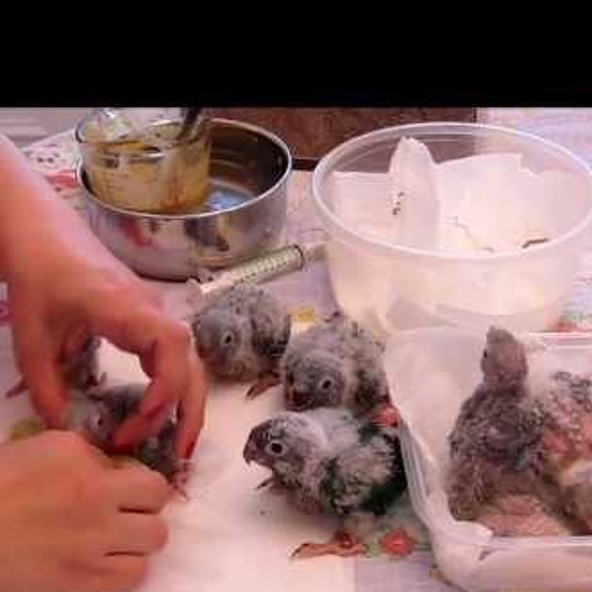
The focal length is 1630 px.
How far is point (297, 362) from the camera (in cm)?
92.6
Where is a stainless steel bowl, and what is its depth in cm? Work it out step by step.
Position in the image: (219, 217)
Opposite edges: (117, 256), (290, 167)
Span in pixels = √((290 − 117)² + (256 − 167)²) = 195 px
Real span ≈ 12.5 cm
Depth = focal length × real span ÷ span in pixels = 1630 × 12.5 ÷ 195 = 104.5 cm
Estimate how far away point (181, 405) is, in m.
0.875
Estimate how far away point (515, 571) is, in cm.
81.1
